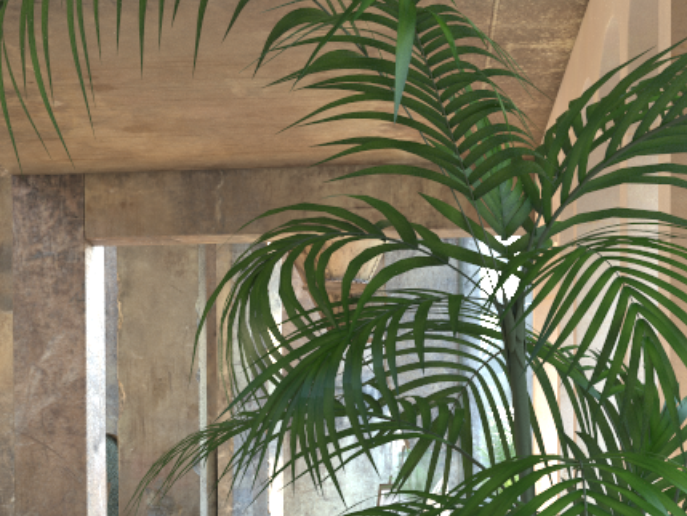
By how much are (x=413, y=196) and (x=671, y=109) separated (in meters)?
9.85

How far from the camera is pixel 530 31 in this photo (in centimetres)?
876

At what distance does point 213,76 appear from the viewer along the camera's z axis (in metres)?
9.46

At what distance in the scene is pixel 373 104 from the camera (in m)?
10.1

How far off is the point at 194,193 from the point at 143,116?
1573 mm

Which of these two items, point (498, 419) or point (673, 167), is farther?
point (498, 419)

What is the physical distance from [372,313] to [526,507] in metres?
0.47

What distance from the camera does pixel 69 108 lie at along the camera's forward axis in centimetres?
1009

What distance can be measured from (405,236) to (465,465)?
61 cm

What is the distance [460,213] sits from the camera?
6.33 feet

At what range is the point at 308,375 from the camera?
183 centimetres

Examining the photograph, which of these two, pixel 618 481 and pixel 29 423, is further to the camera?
pixel 29 423

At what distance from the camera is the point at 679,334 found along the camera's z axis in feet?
5.16

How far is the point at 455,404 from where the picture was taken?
2.45 metres

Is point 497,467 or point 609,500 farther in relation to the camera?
point 497,467

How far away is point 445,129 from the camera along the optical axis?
174 centimetres

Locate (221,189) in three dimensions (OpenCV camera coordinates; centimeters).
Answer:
(-99, -53, 1178)

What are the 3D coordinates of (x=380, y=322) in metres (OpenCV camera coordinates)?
(0.05, 0.08, 1.84)

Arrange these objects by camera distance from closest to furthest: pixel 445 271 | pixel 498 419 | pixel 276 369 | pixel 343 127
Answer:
pixel 276 369 < pixel 498 419 < pixel 343 127 < pixel 445 271

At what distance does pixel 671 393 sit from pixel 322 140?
31.3 feet

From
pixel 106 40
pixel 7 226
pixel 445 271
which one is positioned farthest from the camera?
pixel 7 226

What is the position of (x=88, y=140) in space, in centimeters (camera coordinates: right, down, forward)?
(-191, -86, 1089)

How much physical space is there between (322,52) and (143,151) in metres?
2.63
